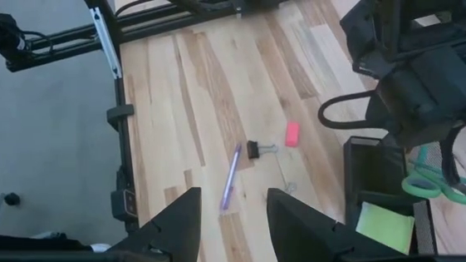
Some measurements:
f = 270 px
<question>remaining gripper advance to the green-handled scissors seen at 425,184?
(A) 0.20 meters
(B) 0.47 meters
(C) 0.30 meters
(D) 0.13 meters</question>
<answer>(A)</answer>
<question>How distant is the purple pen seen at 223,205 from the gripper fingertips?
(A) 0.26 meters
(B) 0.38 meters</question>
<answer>(B)</answer>
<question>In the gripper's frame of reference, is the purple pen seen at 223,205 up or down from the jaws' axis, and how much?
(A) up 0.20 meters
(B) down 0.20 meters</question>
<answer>(B)</answer>
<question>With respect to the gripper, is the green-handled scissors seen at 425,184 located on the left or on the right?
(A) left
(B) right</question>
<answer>(B)</answer>
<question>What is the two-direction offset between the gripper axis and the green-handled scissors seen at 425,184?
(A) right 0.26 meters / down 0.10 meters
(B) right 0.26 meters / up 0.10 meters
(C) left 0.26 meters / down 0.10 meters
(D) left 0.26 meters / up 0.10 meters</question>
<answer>(A)</answer>
